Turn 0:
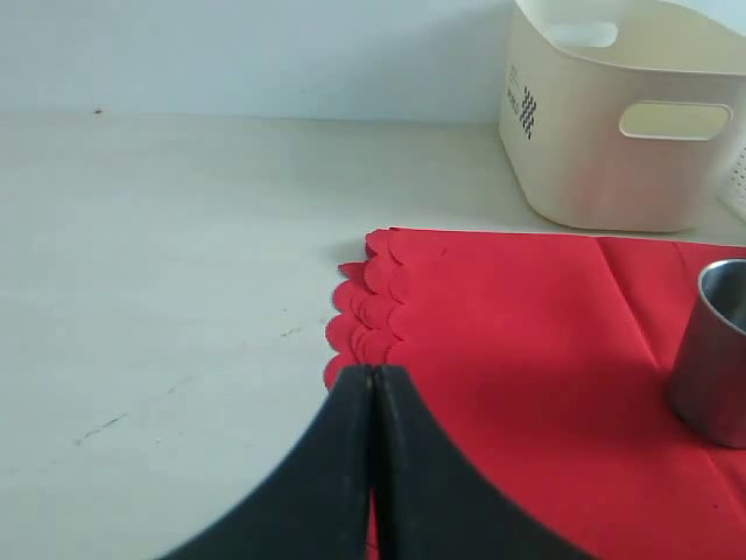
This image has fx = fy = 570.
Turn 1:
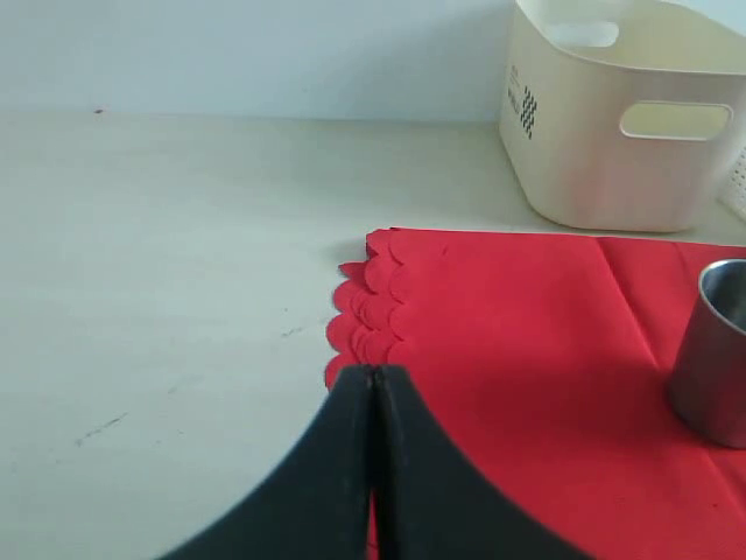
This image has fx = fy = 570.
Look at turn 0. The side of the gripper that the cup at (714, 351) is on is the right.
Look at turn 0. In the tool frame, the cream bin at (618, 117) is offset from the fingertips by 18.0 cm right, 1.7 cm up and 33.2 cm forward.
